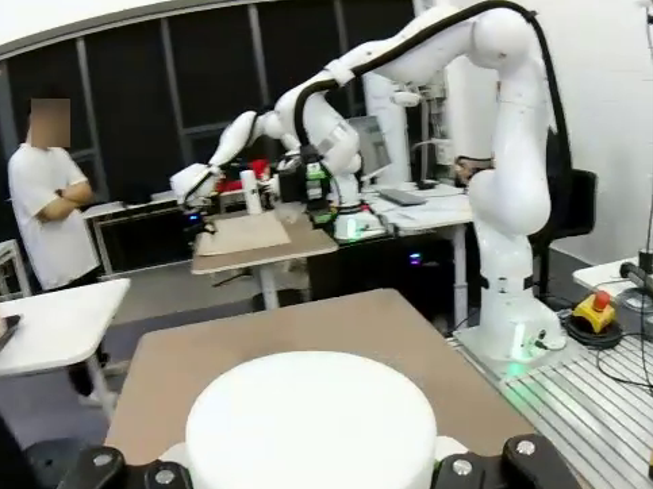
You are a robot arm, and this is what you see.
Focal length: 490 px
farther one between pixel (x=65, y=265) and pixel (x=183, y=129): Pixel (x=183, y=129).
farther one between pixel (x=12, y=129) and pixel (x=321, y=465): Pixel (x=12, y=129).
farther one between pixel (x=596, y=320) and pixel (x=112, y=122): Pixel (x=112, y=122).
